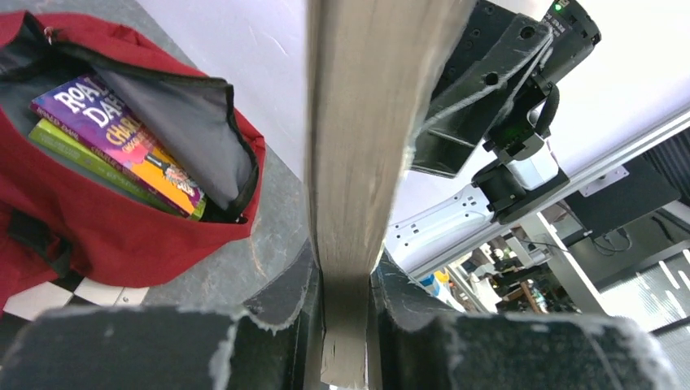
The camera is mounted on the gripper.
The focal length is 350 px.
Between the surface at column 638, row 244 and the surface at column 129, row 283, how far is it? approximately 519.1 cm
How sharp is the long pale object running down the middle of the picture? Blurry and out of focus
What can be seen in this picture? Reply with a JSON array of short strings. ["red bag with dark lining", "books", "grey surface", "black-and-white checkered patch", "long pale object held in a gripper", "dark gripper fingers", "black mechanical equipment", "metal bar with holes", "white surface"]
Which lies at a shorter distance from the camera: the green book located at column 69, row 146 or the surface at column 64, row 177? the surface at column 64, row 177
camera to the purple book located at column 114, row 134 distance pls approximately 41.4 cm
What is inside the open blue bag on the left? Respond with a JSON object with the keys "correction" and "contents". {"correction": "The open bag on the left is red, not blue.", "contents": "books"}
